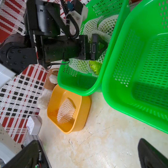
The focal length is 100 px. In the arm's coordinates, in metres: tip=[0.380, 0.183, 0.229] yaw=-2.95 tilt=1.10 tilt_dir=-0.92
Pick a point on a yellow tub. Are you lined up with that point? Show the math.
Yellow tub: pixel (81, 113)
Where the gripper would land, going straight down: (147, 145)
Gap right in the image ≈ -0.179 m
Gap up in the image ≈ 0.094 m
Image right, in the arm's axes = (cos(yaw), sin(yaw)) = (cos(-2.95), sin(-2.95)) = (-0.982, -0.190)
Image up, in the arm's axes = (-sin(yaw), cos(yaw)) = (0.190, -0.982)
Move = gap right × image right + gap up × image up = -0.179 × (-0.982, -0.190) + 0.094 × (0.190, -0.982) = (0.194, -0.058) m
New position = tip + move = (0.380, 0.183) + (0.194, -0.058) = (0.574, 0.125) m
Length of the move = √(0.194² + (-0.058)²) = 0.202 m
Lined up (within 0.02 m)? 0.202 ≥ 0.02, so no
